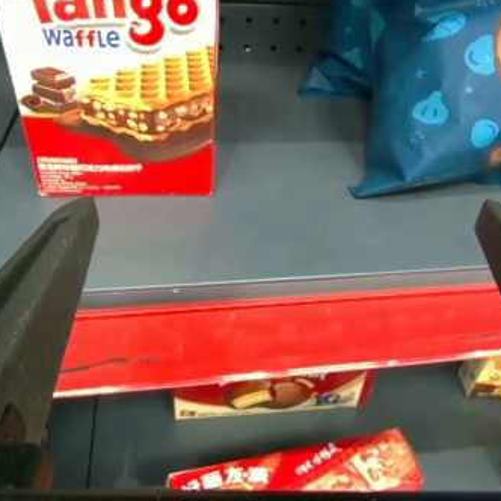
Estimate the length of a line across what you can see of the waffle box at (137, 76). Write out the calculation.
Physical size ≈ 9.7 cm
Edges: (11, 76), (216, 76)
Size in the image = 216 − 11 = 205 px
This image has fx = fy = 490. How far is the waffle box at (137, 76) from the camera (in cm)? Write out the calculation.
Distance from the camera = focal length × physical size / size in the image = 490 × 9.7 / 205 = 23.2 cm
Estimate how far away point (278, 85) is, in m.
0.419
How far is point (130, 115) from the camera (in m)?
0.245
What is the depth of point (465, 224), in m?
0.273
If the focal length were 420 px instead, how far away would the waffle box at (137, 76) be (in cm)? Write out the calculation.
Distance from the camera = focal length × physical size / size in the image = 420 × 9.7 / 205 = 19.9 cm
